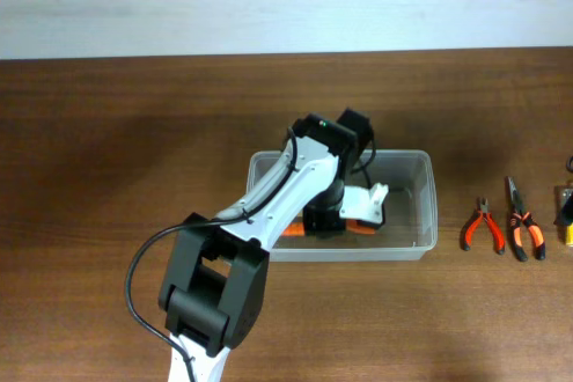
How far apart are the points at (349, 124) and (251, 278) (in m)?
0.315
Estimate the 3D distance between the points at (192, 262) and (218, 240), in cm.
3.5
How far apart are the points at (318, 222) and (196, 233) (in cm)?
31.0
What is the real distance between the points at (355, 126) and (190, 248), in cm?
31.7
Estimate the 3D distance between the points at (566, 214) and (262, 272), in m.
0.438
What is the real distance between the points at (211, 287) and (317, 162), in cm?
18.6
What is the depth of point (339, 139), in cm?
64.4
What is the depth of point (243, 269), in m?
0.499
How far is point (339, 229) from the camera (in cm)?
79.5
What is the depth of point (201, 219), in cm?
51.9
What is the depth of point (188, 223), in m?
0.512
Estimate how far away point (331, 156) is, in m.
0.622
